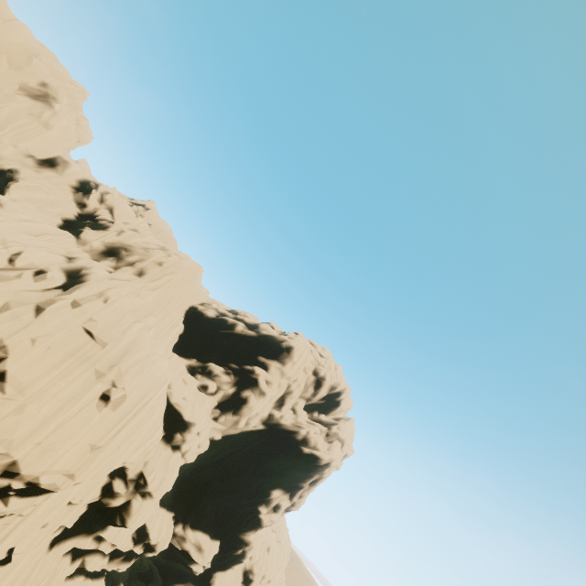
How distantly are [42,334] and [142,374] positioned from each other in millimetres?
6737

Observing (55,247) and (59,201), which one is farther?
(59,201)

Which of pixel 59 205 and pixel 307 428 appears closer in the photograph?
pixel 59 205

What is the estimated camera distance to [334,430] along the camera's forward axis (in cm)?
4122

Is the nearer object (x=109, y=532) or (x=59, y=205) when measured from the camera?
(x=109, y=532)

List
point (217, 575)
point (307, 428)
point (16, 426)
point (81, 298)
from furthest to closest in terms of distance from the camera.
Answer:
point (217, 575), point (307, 428), point (81, 298), point (16, 426)

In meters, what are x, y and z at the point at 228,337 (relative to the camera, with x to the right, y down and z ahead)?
(-8.21, 5.65, 37.25)

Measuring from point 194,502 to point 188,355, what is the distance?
20.6 metres

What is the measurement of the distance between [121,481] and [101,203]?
3093 centimetres

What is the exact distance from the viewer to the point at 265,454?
38656mm

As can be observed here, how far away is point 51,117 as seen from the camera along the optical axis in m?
32.5

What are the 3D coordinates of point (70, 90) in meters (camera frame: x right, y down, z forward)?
(-30.01, -27.30, 39.44)

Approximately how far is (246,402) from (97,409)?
17500 mm

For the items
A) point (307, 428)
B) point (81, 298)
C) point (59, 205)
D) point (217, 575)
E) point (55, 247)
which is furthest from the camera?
point (217, 575)

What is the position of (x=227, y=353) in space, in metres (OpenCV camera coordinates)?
(-8.04, 7.47, 35.97)

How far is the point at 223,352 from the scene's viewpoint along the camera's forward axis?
36031 mm

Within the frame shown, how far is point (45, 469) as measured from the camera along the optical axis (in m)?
15.7

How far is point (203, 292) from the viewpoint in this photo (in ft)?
137

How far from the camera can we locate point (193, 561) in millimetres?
38719

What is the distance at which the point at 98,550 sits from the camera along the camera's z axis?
27953 mm

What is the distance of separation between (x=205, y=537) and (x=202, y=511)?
297cm

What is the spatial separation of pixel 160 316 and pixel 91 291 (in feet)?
29.2

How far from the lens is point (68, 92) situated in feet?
127
